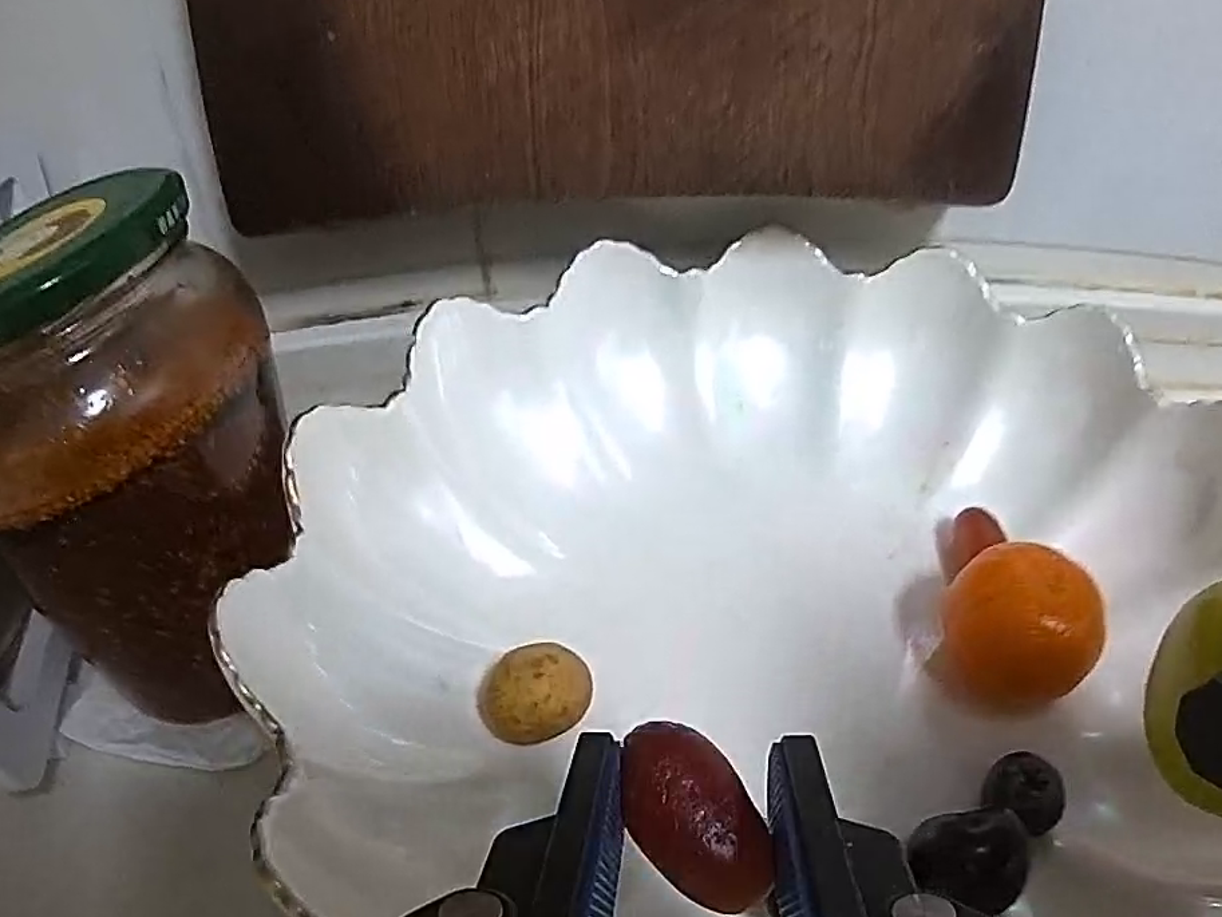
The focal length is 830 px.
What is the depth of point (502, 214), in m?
0.275
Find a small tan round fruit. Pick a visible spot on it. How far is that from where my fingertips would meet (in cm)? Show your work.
Where the fingertips would meet: at (692, 763), depth ≈ 13.1 cm
Small tan round fruit: at (537, 694), depth ≈ 19.7 cm
Ahead = object depth - fingertip depth = 19.7 - 13.1 = 6.6 cm
Right of the fingertips ≈ -3.8 cm
Down from the fingertips ≈ 0.1 cm
Distance = √(ahead² + right² + down²) = √(6.6² + (-3.8)² + 0.1²) = 7.6 cm
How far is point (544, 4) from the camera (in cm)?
19.8
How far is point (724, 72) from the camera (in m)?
0.219
